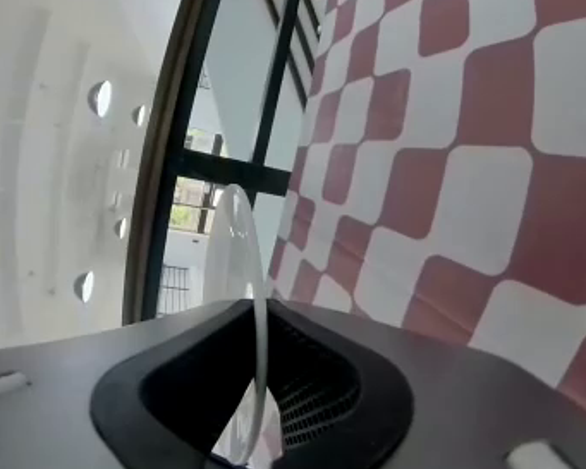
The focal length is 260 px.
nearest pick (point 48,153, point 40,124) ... point 40,124
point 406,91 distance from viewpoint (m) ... 0.241
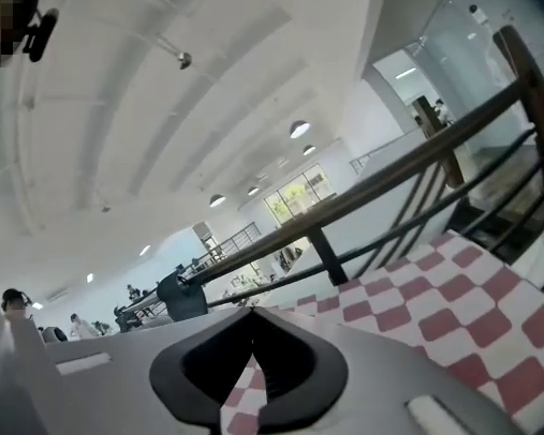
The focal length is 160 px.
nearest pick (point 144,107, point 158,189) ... point 144,107
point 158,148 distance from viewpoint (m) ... 2.851
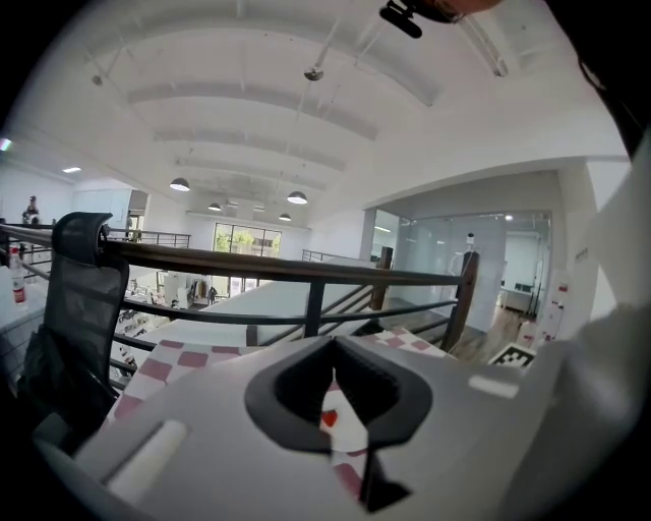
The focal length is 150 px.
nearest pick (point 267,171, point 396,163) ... point 396,163
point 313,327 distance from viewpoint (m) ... 0.588
